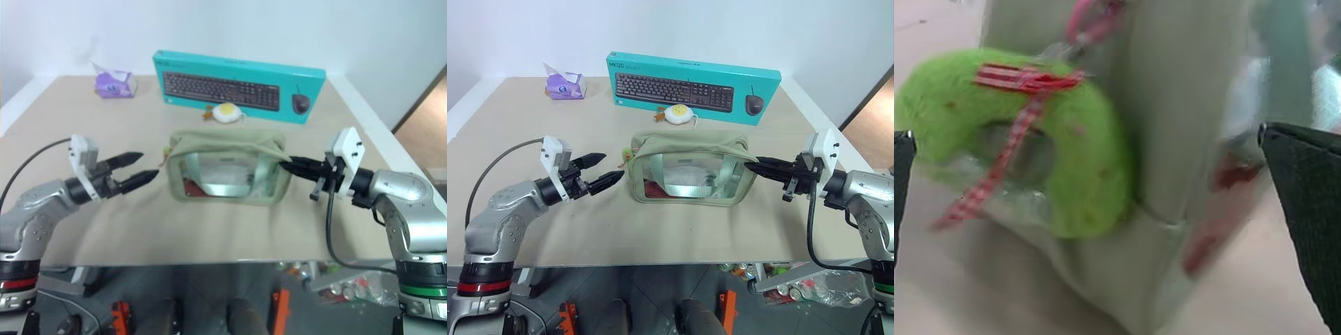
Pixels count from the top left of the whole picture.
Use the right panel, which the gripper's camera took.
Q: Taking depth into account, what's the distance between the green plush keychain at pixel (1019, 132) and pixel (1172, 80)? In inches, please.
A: Approx. 1.8 in.
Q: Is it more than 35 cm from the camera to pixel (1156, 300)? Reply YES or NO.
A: NO.
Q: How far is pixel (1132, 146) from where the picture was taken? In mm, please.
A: Approx. 153 mm.
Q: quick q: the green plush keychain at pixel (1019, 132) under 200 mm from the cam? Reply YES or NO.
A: YES.
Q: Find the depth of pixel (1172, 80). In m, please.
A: Approx. 0.138 m.
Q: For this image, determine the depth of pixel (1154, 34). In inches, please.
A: Approx. 5.5 in.
